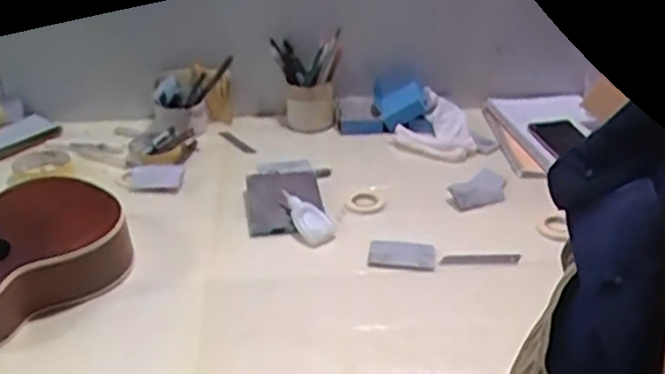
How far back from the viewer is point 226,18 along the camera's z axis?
100.9 centimetres

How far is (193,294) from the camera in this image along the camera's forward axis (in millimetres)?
789

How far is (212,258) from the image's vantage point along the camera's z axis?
2.753 feet

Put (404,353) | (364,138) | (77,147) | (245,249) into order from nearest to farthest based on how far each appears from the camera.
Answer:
(404,353) → (245,249) → (77,147) → (364,138)

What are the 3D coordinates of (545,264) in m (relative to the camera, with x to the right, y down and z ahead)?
(0.248, 0.090, 0.809)

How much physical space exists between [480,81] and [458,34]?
0.087m

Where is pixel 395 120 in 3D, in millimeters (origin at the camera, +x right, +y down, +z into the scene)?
(98, -104, 1079)

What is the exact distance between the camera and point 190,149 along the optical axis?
100.6cm

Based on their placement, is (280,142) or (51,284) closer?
(51,284)

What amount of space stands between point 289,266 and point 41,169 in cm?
36.1

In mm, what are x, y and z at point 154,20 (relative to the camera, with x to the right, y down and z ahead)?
(-267, -250, 1042)

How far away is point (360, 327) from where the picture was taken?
0.745 m

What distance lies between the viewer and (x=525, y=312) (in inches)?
29.83

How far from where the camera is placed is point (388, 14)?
3.603 feet

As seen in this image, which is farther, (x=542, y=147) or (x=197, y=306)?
(x=542, y=147)

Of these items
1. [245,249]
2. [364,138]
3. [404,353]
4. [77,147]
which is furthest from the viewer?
[364,138]

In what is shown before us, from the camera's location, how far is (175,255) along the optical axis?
83.2 cm

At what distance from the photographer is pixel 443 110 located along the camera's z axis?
107.9 cm

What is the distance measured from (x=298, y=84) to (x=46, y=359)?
578mm

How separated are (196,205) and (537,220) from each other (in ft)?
1.446

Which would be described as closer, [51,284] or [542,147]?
[51,284]

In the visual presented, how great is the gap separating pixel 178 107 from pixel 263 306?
38.8 centimetres

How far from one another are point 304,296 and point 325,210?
13.8 cm
